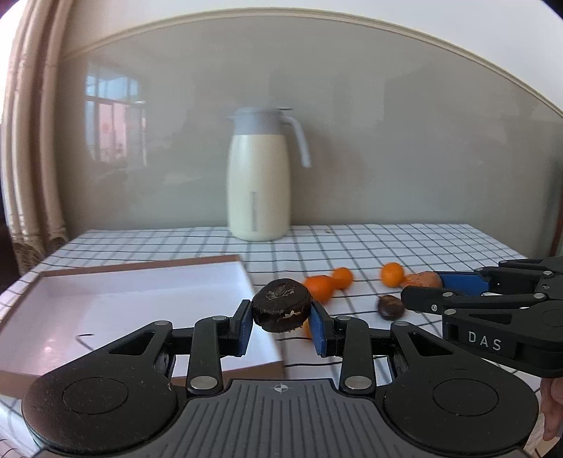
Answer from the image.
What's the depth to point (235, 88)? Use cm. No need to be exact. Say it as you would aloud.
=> fifty-four centimetres
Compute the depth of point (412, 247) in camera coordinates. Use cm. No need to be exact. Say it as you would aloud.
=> fifty-two centimetres
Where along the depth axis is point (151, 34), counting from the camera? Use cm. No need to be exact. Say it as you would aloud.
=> forty-six centimetres
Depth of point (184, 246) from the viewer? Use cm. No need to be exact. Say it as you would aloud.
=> fifty-two centimetres
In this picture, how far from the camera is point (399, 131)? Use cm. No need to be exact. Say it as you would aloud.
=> sixty centimetres
